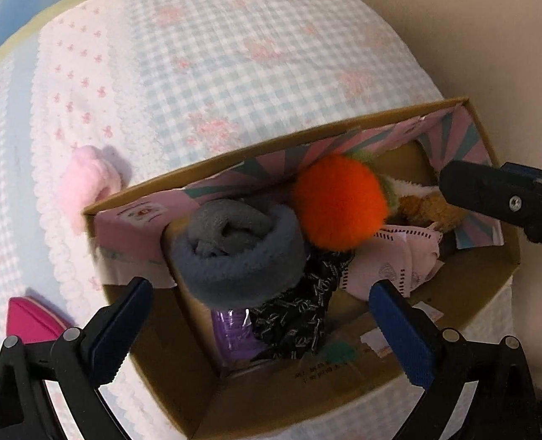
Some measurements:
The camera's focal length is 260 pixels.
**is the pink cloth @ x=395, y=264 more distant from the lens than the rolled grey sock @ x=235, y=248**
yes

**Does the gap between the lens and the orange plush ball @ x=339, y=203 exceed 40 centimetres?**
no

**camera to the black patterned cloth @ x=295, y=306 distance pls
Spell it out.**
nineteen centimetres

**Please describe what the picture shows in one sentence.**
The picture shows an open cardboard box holding various soft items and other small objects, resting on a patterned bedspread with dark gripper parts visible at the edges.

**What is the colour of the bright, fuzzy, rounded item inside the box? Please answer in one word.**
Orange

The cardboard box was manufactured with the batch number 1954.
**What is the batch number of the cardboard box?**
The batch number of the cardboard box is 1954.

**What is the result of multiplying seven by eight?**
Seven multiplied by eight is fifty-six.

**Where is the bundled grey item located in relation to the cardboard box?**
Inside the cardboard box

